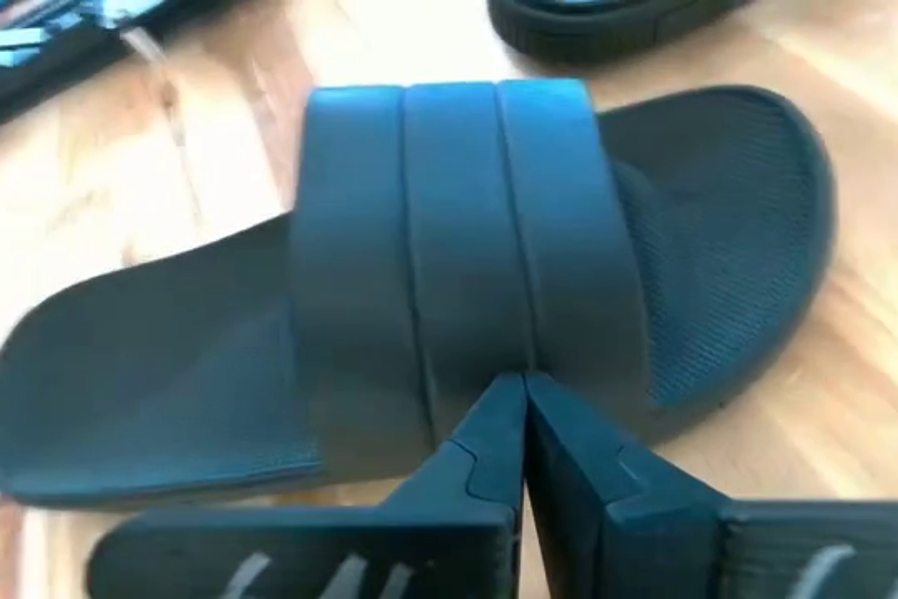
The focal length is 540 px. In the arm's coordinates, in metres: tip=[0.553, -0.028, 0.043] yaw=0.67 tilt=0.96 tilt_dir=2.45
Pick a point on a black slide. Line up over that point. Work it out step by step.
Black slide: pixel (519, 233)
Going straight down, the gripper lands at: (563, 451)
Error right in the picture: about 0.001 m
Error up in the picture: about 0.032 m
Picture right, in the arm's axes = (cos(yaw), sin(yaw)) = (cos(0.67), sin(0.67)) = (0.784, 0.621)
Picture up, in the arm's axes = (-sin(yaw), cos(yaw)) = (-0.621, 0.784)
Move = error right * picture right + error up * picture up = 0.001 * (0.784, 0.621) + 0.032 * (-0.621, 0.784) = (-0.019, 0.026) m
Target = tip + move = (0.553, -0.028) + (-0.019, 0.026) = (0.534, -0.002) m
Distance to move = sqrt((-0.019)^2 + 0.026^2) = 0.032 m
Lined up to begin with (within 0.02 m)? 0.032 >= 0.02, so no
